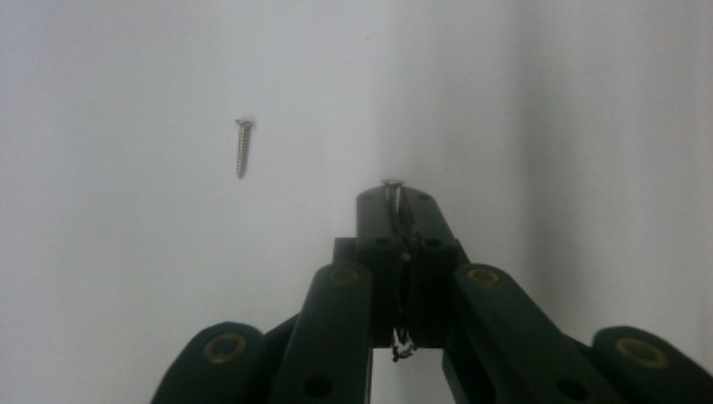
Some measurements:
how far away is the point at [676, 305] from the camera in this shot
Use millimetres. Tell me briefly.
Close to 168 millimetres.
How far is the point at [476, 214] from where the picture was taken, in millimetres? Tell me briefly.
Somewhere near 163 millimetres.
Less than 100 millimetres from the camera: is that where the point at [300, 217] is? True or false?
False.
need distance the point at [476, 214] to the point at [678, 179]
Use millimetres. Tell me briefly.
Around 95 millimetres, point to point.
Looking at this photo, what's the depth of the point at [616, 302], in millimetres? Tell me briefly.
About 167 millimetres.
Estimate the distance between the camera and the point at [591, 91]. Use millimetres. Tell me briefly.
About 163 millimetres from the camera.
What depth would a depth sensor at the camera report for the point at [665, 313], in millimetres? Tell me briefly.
168 millimetres from the camera.
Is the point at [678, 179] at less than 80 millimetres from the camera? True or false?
False.
